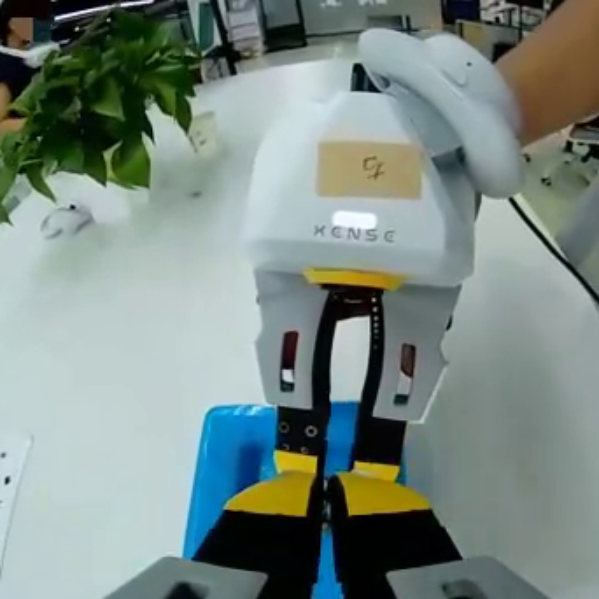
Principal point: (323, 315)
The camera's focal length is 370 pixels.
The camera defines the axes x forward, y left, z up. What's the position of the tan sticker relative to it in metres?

(0.087, -0.007, 0.034)

